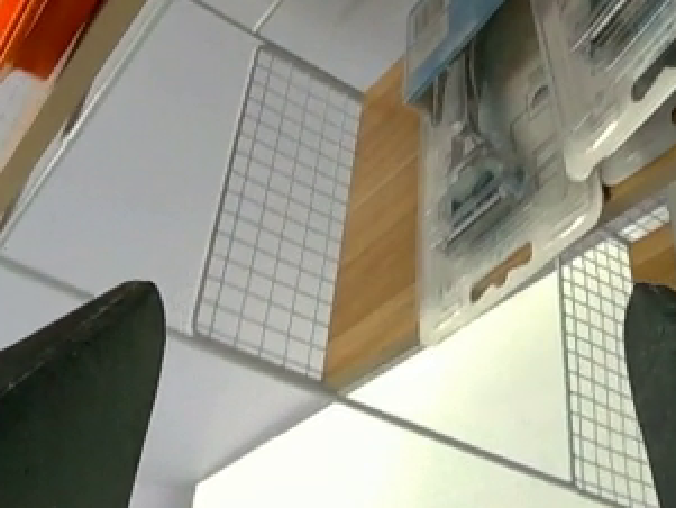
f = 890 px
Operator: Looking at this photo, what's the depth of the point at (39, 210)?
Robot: ~0.700 metres
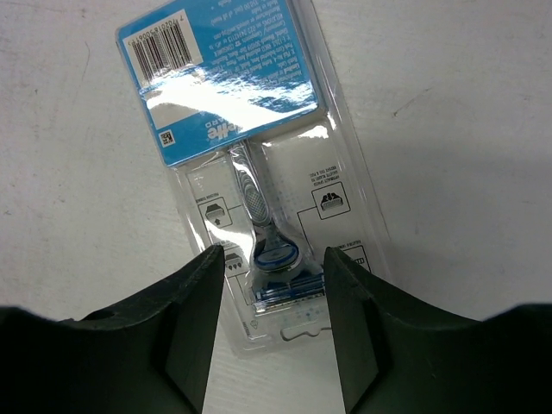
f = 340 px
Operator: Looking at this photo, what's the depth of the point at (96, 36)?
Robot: ~0.187 metres
